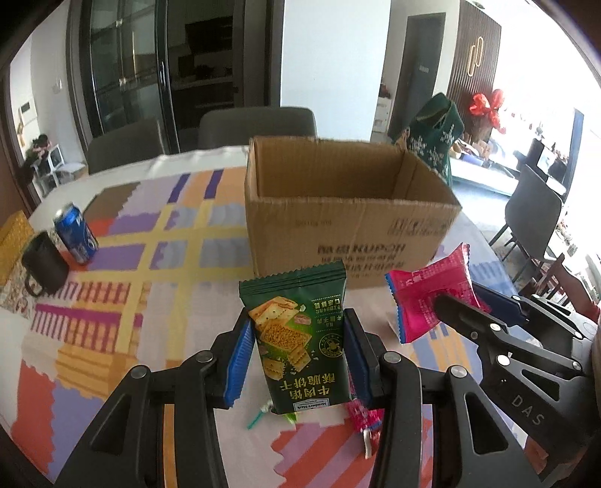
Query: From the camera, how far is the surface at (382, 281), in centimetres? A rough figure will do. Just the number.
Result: 30
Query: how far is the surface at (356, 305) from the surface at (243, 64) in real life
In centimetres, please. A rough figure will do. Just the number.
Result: 158
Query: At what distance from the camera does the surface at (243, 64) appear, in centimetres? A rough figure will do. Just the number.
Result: 108
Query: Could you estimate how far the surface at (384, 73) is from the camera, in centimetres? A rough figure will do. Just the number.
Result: 263
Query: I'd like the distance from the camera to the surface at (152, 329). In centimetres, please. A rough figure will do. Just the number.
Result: 24
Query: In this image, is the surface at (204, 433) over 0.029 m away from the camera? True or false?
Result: true
